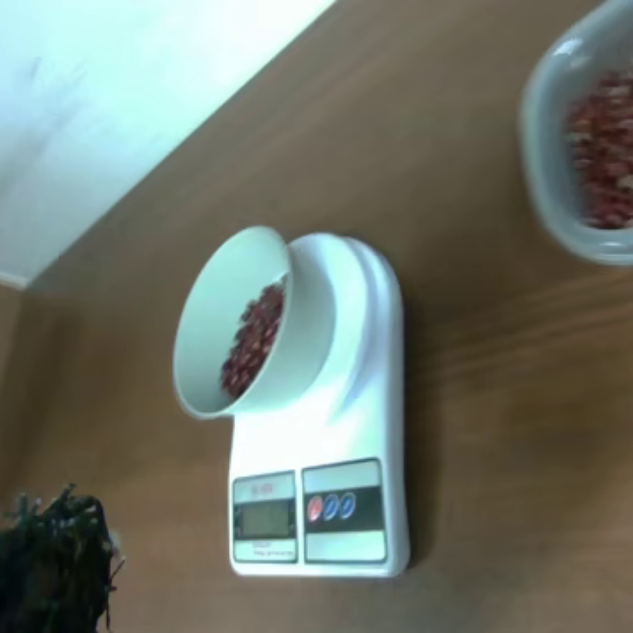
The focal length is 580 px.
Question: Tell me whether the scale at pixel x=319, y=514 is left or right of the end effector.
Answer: left

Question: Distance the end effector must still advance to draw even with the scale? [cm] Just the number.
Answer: 19.3

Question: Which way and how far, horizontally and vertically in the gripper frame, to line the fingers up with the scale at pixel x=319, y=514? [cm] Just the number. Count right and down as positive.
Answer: -4.7, 17.8

